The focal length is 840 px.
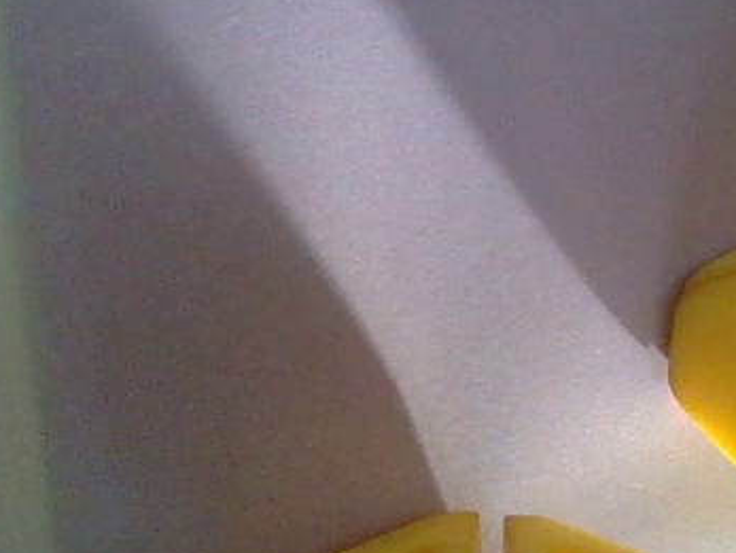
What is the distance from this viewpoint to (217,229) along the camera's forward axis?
0.08 m

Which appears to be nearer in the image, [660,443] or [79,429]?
[79,429]

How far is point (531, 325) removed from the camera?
0.09 m

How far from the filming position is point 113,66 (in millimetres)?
72

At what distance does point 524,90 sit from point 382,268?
25mm

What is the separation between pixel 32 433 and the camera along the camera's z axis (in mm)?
75

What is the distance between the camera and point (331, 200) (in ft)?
0.27

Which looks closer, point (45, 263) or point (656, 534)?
point (45, 263)

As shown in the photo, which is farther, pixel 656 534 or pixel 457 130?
pixel 656 534

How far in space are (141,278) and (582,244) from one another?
0.159ft

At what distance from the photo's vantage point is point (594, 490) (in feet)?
0.34

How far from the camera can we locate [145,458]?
7.9 cm

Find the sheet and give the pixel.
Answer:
[442,117]

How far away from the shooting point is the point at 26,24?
6.9 centimetres

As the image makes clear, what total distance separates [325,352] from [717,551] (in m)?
0.07

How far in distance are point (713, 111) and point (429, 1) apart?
0.04m

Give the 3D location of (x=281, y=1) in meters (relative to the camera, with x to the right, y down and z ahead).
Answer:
(-0.008, -0.025, 0.077)

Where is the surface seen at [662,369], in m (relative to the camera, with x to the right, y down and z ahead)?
(0.038, 0.012, 0.104)
